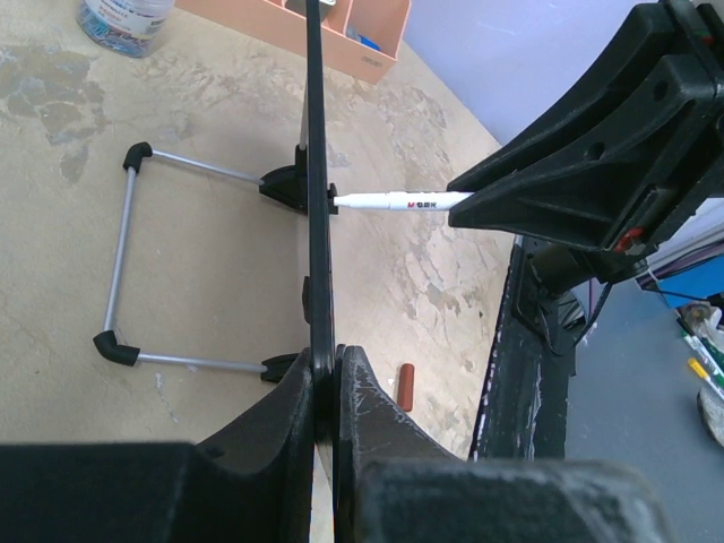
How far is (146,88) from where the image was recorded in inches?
14.88

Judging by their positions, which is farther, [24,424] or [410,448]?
[24,424]

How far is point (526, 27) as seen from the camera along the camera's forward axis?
2.336ft

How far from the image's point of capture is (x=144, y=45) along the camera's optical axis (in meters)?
0.381

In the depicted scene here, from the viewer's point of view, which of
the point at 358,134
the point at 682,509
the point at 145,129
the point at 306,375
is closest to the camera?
the point at 306,375

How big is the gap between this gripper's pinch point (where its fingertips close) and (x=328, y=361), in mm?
25

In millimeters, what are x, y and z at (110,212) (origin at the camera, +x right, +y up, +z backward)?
(-163, 38, -313)

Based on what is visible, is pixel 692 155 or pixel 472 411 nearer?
pixel 692 155

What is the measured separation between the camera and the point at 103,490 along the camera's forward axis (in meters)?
0.032

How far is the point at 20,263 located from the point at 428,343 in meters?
0.316

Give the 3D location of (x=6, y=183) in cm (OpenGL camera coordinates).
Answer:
(-20.7, 5.1, -28.1)

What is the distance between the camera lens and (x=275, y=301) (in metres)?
0.362

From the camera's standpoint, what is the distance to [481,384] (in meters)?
0.468

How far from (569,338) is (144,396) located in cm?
50.5

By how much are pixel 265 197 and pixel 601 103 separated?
267mm

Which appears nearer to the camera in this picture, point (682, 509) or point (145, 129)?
point (145, 129)

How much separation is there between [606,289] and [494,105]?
0.365m

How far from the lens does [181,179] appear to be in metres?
0.360

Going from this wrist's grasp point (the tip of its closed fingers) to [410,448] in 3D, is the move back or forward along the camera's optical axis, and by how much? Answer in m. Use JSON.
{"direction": "back", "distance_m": 0.071}

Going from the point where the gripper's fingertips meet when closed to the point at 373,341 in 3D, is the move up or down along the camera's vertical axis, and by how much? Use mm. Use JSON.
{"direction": "down", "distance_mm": 32}

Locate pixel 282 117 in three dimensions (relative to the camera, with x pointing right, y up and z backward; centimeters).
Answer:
(-7.7, 14.8, -46.8)

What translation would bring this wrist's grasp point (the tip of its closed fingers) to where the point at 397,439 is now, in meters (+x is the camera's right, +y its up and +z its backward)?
(0.014, -0.002, 0.067)

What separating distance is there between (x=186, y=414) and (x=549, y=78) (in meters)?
0.716

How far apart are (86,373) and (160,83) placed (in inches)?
9.60

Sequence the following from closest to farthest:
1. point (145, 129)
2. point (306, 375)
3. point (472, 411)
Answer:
point (306, 375) → point (145, 129) → point (472, 411)

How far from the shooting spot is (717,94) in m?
0.171

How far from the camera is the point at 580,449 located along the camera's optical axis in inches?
20.30
